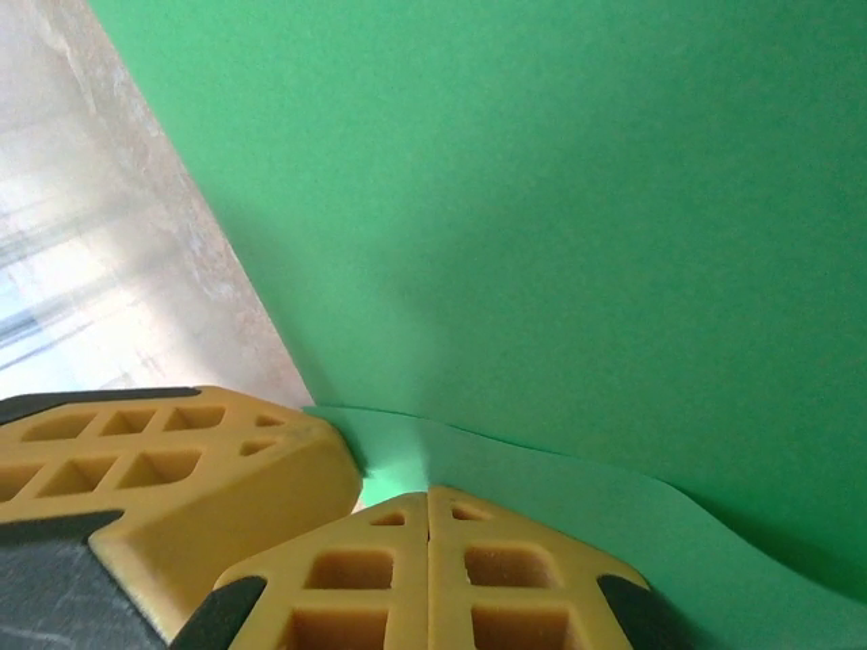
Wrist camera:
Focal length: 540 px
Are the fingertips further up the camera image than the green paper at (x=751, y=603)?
Yes.
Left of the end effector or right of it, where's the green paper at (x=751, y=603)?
Hmm, right.
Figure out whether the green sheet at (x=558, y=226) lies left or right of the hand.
For the green sheet at (x=558, y=226), it's right.
